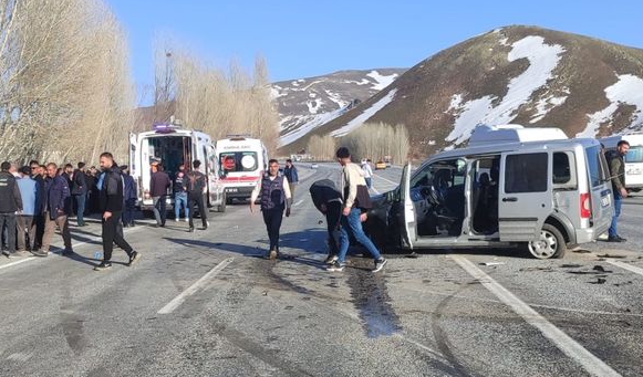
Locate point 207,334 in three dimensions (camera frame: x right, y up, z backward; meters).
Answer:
(-1.07, -1.37, -6.38)

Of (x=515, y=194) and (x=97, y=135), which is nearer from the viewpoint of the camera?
(x=515, y=194)

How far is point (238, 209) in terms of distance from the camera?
79.8 feet

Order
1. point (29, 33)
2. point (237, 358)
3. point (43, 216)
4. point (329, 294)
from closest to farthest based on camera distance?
point (237, 358), point (329, 294), point (43, 216), point (29, 33)

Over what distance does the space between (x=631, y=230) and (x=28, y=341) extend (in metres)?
12.1

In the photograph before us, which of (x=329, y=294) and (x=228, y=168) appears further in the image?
(x=228, y=168)

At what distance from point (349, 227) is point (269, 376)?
4.87 m

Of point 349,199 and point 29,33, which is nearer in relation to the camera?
point 349,199

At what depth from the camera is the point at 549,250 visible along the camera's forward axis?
1015cm

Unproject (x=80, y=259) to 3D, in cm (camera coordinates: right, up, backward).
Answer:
(-419, -123, -1185)

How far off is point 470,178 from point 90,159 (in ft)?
90.9

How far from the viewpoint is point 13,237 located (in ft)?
41.2

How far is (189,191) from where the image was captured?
17.2 m

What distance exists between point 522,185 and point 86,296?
20.7ft

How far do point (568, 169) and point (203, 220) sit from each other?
31.7 feet

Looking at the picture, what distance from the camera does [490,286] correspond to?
8300 millimetres

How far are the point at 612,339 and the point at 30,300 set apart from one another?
6.54 metres

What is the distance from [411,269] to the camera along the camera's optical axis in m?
9.79

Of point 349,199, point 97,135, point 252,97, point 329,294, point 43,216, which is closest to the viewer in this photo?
point 329,294

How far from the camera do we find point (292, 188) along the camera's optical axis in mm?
27947

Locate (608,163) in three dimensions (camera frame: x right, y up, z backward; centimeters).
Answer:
(514, 46, -1205)

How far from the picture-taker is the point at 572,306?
23.3ft

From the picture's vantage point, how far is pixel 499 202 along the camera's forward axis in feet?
33.4
